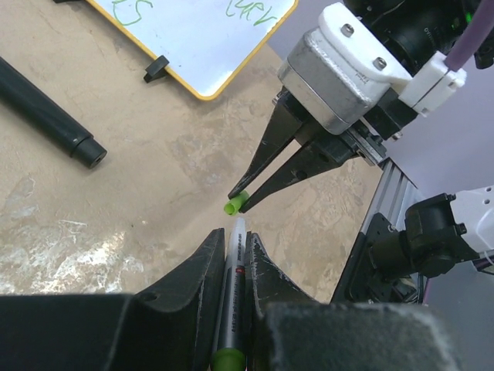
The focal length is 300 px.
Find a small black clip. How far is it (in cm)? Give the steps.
Position in the image: (156, 69)
Edges: (144, 80), (168, 61)
Apparent size = √((168 − 144)² + (80 − 61)²) = 31 px
Physical size ≈ 4.1 cm
Distance from the camera = focal length × physical size / apparent size = 300 × 4.1 / 31 = 39.7 cm
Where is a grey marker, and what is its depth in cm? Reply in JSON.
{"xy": [231, 294], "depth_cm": 10.4}
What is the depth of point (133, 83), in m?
0.391
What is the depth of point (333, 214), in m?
0.493
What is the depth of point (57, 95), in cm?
32.5
